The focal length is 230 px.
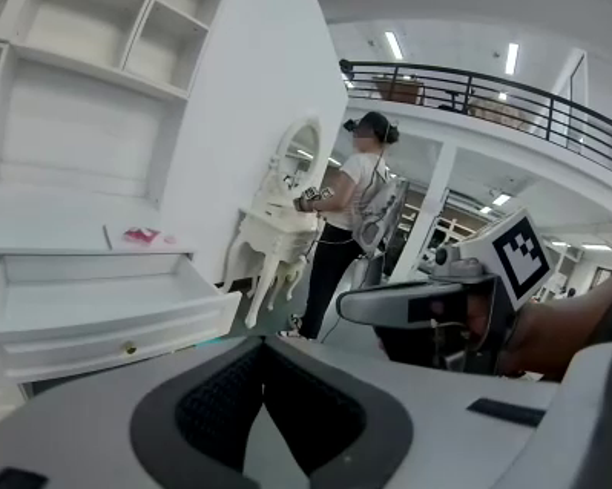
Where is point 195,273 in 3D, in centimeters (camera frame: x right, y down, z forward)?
(-34.9, 9.9, 68.4)

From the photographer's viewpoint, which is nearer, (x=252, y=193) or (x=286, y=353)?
(x=286, y=353)

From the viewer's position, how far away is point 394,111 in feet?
12.039

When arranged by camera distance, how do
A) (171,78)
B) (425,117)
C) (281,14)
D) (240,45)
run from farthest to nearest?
(425,117) → (281,14) → (240,45) → (171,78)

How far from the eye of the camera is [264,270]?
4.917 ft

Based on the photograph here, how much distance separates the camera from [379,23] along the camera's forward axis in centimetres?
399.7

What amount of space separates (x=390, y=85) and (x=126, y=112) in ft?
15.047

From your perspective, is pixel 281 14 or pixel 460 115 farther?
pixel 460 115

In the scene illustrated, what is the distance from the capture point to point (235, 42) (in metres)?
0.985

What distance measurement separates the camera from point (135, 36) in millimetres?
478

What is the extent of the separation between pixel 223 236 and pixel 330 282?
81.8 centimetres

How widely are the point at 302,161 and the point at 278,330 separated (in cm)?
146.1

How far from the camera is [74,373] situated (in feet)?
0.930

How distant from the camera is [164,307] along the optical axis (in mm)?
432

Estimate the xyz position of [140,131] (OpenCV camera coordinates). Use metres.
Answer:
(-0.766, -0.536, 0.834)

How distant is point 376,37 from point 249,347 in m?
6.597

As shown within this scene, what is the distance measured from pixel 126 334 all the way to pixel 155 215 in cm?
62.5

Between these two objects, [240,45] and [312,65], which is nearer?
[240,45]

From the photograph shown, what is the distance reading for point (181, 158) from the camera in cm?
107.3

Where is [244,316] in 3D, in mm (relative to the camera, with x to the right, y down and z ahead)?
(-453, 559, 1700)

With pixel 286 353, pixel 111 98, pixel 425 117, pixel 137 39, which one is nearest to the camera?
pixel 286 353

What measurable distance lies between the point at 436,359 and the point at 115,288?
0.733 metres

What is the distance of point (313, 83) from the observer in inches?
65.18
